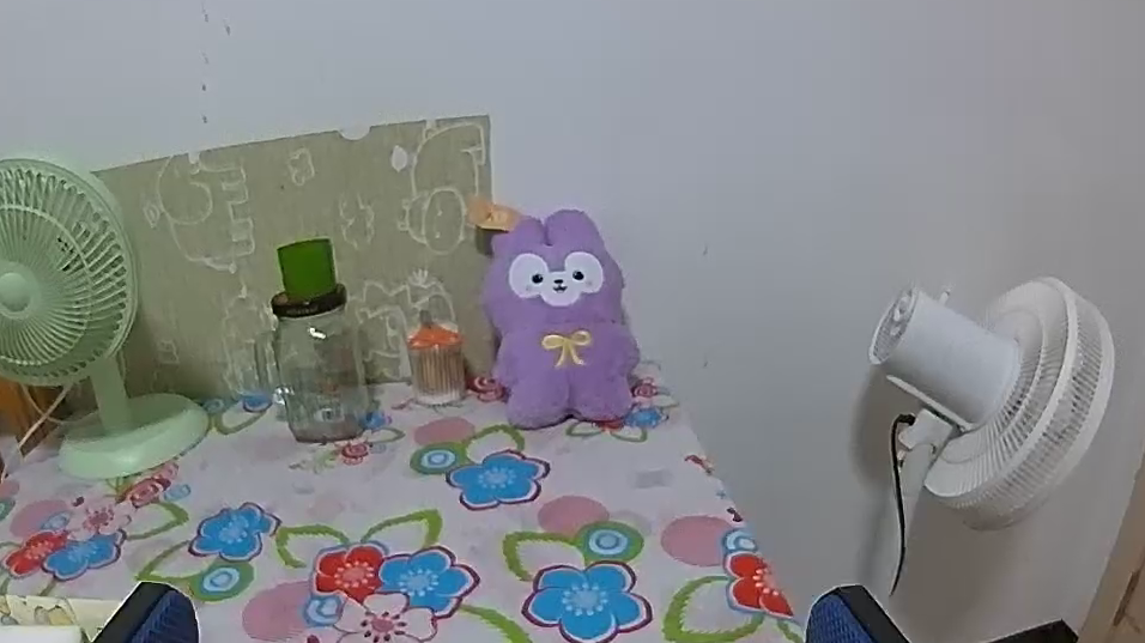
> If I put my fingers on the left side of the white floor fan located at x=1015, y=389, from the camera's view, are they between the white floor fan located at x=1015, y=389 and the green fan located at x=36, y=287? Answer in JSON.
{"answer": "yes"}
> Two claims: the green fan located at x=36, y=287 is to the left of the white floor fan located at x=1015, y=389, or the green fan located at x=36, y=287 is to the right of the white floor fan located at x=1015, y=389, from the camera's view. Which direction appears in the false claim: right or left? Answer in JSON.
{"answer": "right"}
